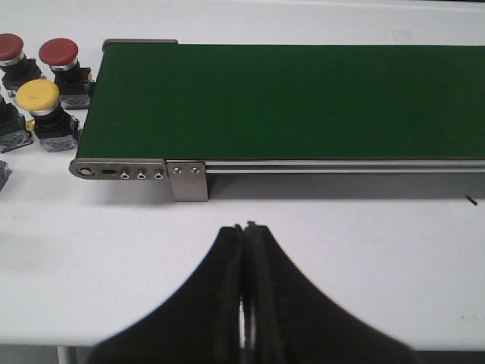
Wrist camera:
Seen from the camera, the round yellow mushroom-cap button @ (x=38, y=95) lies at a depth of 35 cm.
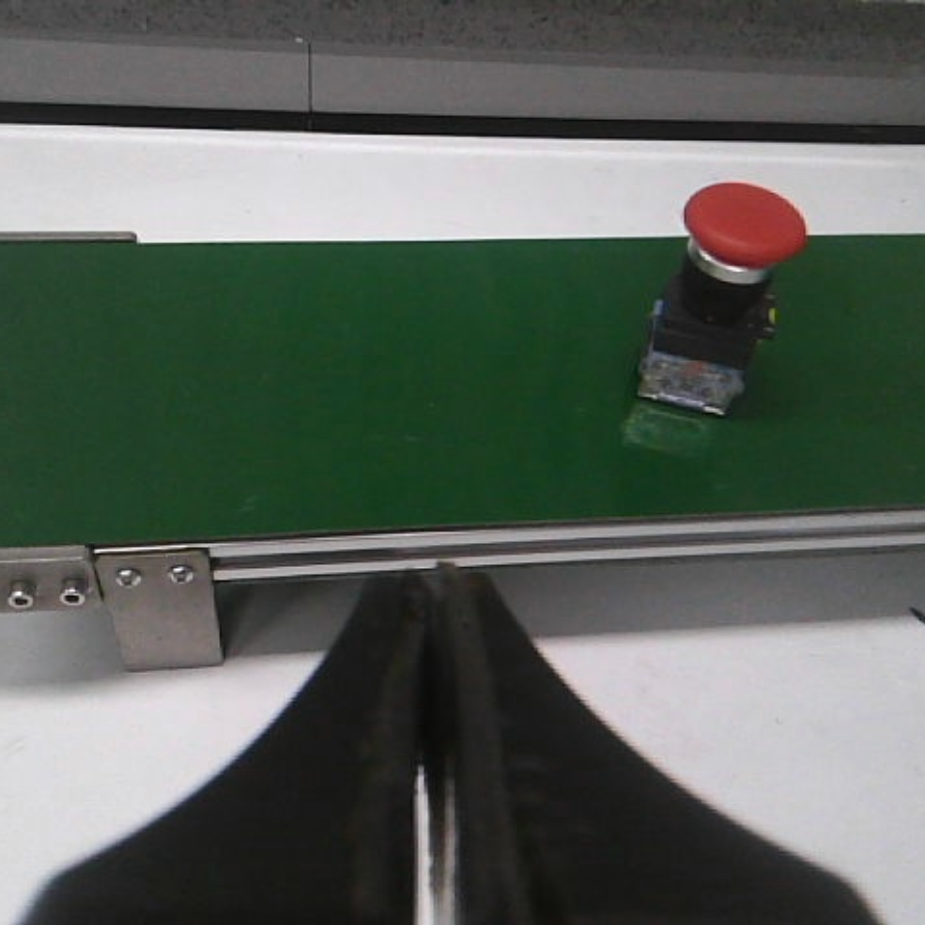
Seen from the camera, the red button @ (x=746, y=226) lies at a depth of 29 cm.
